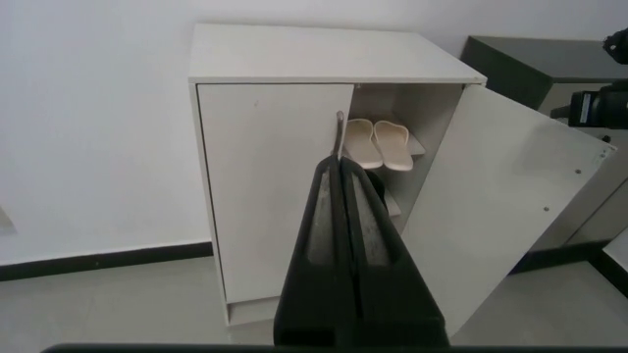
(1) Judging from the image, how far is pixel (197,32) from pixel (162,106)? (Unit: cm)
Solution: 25 centimetres
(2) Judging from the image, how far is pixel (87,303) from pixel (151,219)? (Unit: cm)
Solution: 35 centimetres
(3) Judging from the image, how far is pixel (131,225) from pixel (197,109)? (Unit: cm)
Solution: 74 centimetres
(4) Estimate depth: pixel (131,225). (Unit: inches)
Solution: 42 inches
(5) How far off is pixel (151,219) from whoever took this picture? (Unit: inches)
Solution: 43 inches
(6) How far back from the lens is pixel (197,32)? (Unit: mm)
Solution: 683 millimetres
